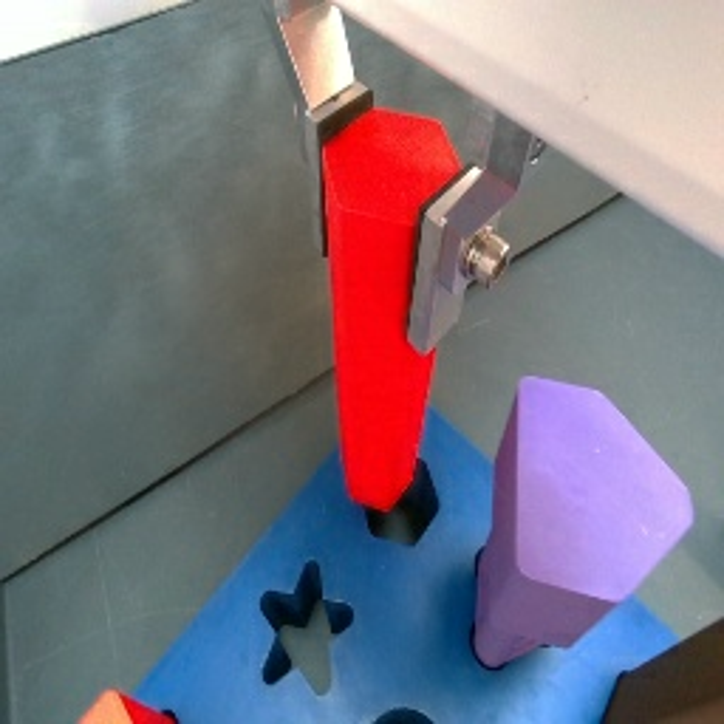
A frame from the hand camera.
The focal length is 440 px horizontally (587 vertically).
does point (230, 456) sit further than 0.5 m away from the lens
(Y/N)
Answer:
N
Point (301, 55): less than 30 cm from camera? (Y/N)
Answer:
Y
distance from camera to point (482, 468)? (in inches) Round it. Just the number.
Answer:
10
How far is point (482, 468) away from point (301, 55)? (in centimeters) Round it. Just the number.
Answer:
18
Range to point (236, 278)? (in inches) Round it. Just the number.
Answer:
12
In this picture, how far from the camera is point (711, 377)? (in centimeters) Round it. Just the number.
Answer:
33
